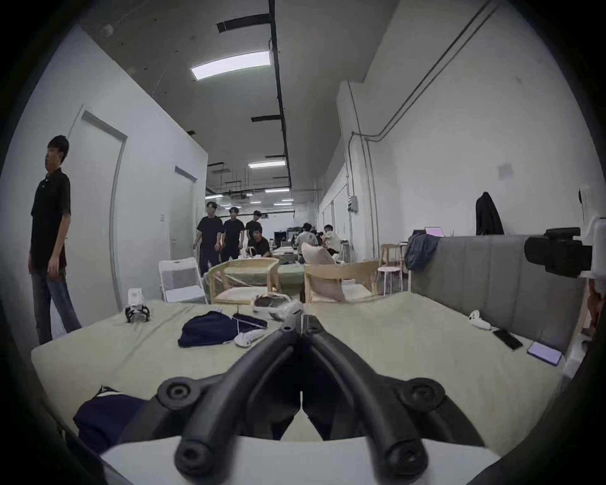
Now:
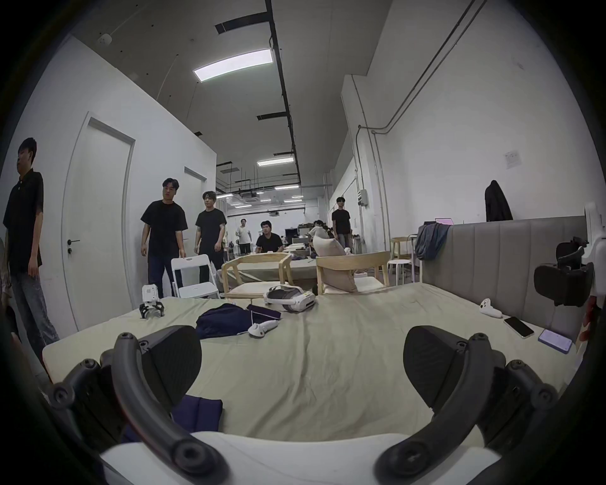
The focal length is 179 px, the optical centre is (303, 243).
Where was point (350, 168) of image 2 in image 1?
[341, 174]
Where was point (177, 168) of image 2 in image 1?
[168, 167]
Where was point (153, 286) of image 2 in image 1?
[139, 290]
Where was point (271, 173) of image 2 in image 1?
[262, 175]
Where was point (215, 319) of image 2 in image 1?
[201, 327]
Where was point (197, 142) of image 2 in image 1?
[190, 141]
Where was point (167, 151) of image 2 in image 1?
[159, 149]
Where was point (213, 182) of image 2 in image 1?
[203, 182]
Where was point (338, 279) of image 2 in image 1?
[325, 287]
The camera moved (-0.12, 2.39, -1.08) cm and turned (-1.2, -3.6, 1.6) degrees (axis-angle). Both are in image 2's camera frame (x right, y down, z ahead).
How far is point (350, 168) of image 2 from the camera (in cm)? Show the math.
In image 1: (341, 174)
Lens distortion: small
Without the rotation = (341, 174) rotated by (1.2, 3.6, -1.6) degrees = (351, 167)
Parallax in x = 351 − 350 = 1 px, too small to triangulate
Estimated depth ≈ 513.9 cm
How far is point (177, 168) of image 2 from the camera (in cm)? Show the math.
In image 1: (168, 167)
Lens distortion: too large to triangulate
Estimated depth ≈ 235.9 cm
